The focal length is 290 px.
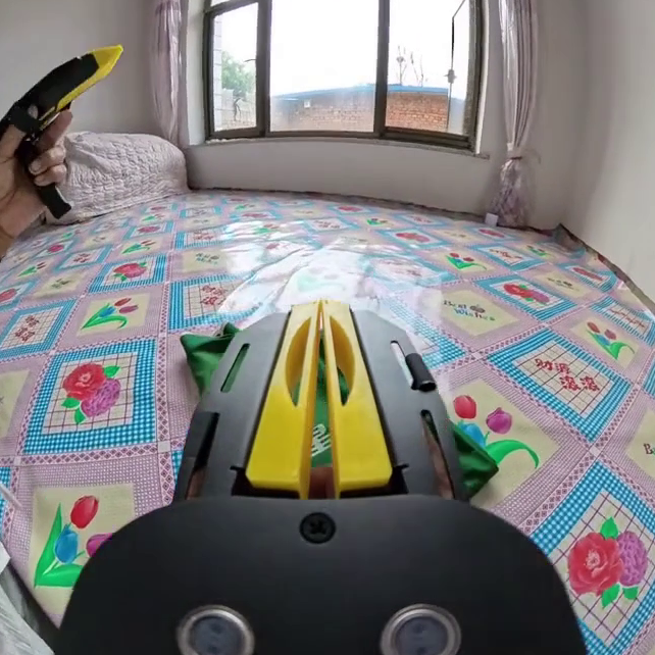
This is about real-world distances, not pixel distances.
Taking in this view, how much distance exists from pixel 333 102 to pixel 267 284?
1736mm

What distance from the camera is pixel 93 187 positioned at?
1329 mm

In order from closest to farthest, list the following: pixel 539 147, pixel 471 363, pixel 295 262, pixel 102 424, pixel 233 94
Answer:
pixel 102 424 → pixel 471 363 → pixel 295 262 → pixel 539 147 → pixel 233 94

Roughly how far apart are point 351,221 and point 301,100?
50.13 inches

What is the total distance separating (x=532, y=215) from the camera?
56.09 inches

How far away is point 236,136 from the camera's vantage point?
1.936 m

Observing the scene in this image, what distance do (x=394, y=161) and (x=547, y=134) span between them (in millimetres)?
973

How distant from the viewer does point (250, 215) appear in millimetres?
1302

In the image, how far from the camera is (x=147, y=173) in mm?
1637

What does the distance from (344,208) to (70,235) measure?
1546 mm

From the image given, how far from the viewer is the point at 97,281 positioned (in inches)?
27.72

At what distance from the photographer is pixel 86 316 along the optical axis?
0.551 meters

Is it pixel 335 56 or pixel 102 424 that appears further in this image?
pixel 335 56

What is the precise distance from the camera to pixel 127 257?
33.66 inches

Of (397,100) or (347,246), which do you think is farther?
(397,100)

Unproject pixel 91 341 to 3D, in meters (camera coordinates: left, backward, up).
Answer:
(0.496, -0.482, -0.035)

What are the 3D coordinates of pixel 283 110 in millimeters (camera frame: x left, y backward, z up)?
(332, -1757, 1616)

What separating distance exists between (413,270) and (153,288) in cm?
74.3

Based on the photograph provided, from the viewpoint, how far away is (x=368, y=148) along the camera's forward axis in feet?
5.111

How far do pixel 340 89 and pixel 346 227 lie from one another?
128.0cm

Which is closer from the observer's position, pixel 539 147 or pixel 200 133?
pixel 539 147

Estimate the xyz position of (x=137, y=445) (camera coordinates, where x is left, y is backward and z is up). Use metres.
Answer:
(0.255, -0.319, -0.162)

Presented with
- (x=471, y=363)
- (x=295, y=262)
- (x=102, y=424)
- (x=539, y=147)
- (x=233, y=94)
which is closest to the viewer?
(x=102, y=424)
